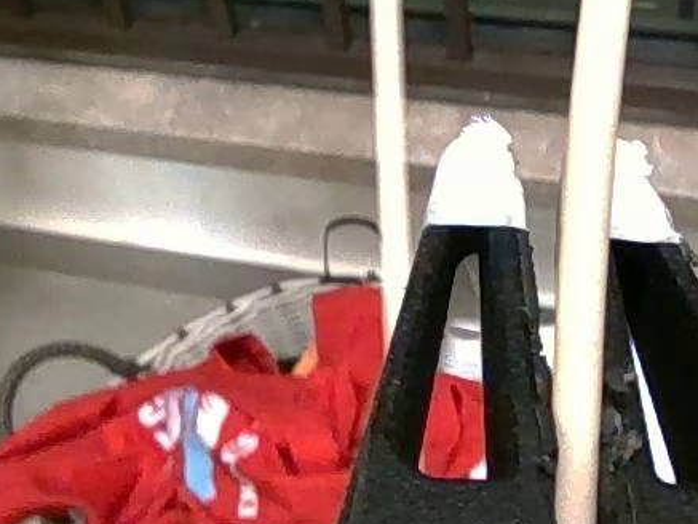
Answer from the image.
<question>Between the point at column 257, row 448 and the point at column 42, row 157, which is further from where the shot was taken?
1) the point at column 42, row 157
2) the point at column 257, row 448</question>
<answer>1)</answer>
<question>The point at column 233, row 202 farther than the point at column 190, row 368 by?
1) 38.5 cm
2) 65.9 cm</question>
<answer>1)</answer>
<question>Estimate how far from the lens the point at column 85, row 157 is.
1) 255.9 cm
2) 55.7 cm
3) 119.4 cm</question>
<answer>3)</answer>
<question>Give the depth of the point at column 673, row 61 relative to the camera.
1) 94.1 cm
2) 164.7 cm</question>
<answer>1)</answer>
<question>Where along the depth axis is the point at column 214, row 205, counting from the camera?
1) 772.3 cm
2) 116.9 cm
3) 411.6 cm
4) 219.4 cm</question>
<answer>2)</answer>
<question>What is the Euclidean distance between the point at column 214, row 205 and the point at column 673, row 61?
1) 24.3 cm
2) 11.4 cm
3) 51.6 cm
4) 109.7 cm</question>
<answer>3)</answer>
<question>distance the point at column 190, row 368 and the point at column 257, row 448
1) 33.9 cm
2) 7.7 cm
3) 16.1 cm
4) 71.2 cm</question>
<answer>3)</answer>
